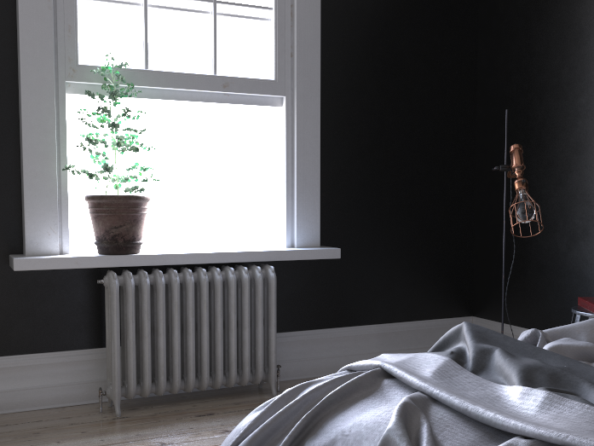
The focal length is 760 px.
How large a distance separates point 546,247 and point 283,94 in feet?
6.72

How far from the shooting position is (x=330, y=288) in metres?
5.28

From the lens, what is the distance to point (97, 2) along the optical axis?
450 cm

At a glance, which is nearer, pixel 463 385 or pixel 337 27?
pixel 463 385

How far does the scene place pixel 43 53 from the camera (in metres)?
4.33

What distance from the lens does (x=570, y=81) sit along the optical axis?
4.85 metres

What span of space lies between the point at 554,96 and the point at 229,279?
2459mm

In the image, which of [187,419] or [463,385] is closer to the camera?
[463,385]

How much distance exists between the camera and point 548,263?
16.5 ft

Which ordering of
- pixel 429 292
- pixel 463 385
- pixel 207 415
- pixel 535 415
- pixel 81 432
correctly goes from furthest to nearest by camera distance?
1. pixel 429 292
2. pixel 207 415
3. pixel 81 432
4. pixel 463 385
5. pixel 535 415

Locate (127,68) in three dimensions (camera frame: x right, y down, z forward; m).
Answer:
(-1.00, -0.91, 4.56)

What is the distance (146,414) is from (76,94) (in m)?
1.90

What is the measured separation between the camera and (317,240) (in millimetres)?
5067

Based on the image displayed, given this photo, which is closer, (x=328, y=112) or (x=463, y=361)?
(x=463, y=361)

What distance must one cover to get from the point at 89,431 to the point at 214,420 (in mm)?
661

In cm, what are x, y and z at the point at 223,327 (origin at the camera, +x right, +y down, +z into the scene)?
(-46, 65, 475)

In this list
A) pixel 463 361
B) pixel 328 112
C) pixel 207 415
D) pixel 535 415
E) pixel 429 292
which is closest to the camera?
pixel 535 415

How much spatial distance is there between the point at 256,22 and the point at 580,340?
10.2ft

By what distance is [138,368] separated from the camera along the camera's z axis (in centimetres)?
454

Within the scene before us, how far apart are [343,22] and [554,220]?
1967 millimetres

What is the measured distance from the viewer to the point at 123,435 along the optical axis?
3.97 meters

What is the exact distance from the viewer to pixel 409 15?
5470mm

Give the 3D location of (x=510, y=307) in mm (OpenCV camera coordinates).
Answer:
(1552, 612, 5393)
